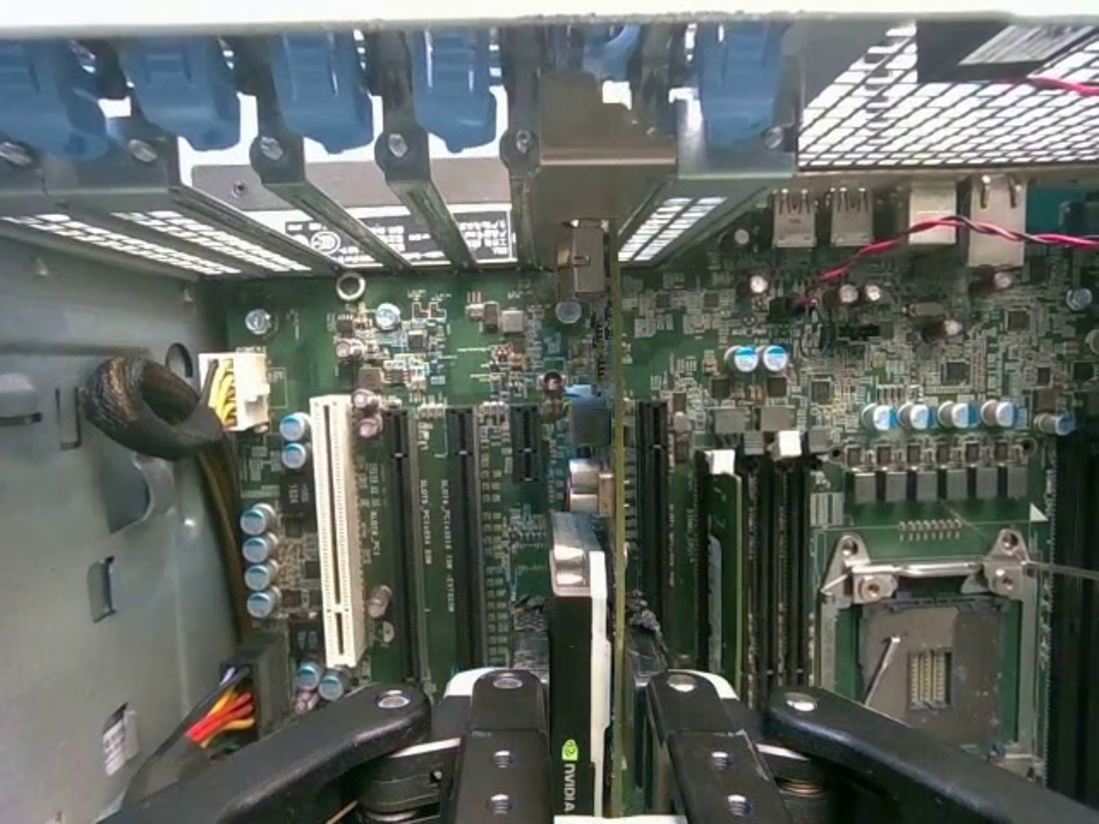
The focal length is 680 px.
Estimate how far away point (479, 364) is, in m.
0.221
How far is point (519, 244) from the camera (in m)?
0.186
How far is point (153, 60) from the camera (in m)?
0.094
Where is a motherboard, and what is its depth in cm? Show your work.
Pixel: (842, 442)
Endpoints: (240, 434), (1052, 508)
Span in the image = sqrt((1052 - 240)^2 + (508 - 434)^2) = 815 px
Actual span: about 27.5 cm
Depth = focal length * actual span / span in the image = 680 * 27.5 / 815 = 22.9 cm
